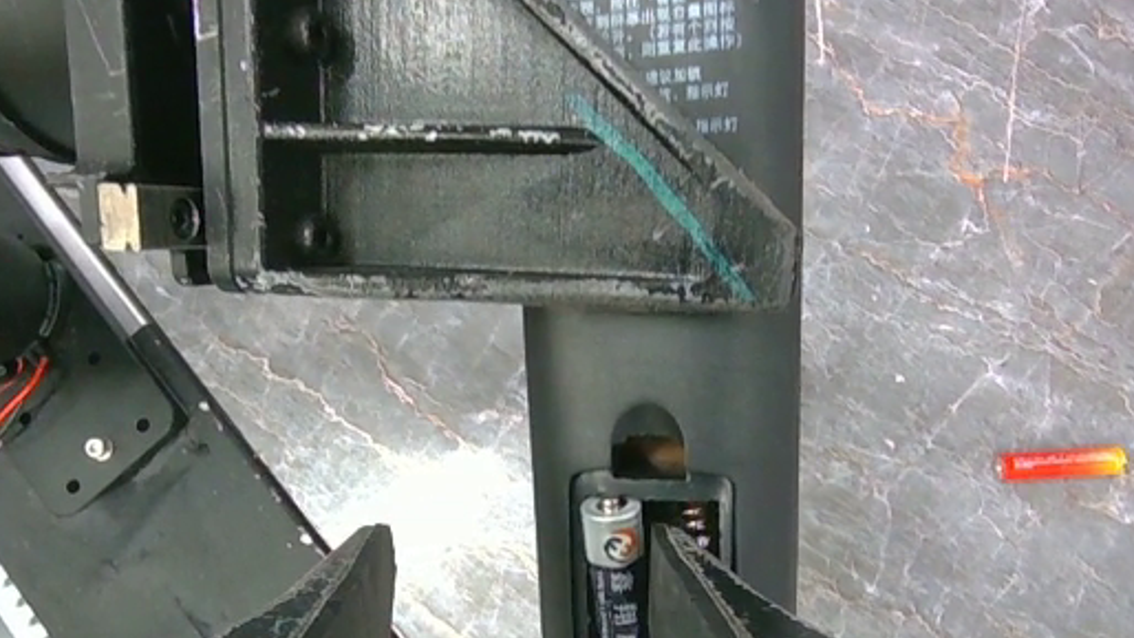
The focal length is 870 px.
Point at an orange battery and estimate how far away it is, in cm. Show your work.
Location: (1079, 462)
Edges: (998, 469), (1125, 459)
Span in pixels = sqrt((1125 - 998)**2 + (469 - 459)**2) = 127 px
Physical span ~ 4.5 cm
Distance from the camera = focal length * physical span / span in pixels = 870 * 4.5 / 127 = 30.8 cm
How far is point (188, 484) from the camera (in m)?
0.368
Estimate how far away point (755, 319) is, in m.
0.134
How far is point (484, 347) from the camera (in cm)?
36.2
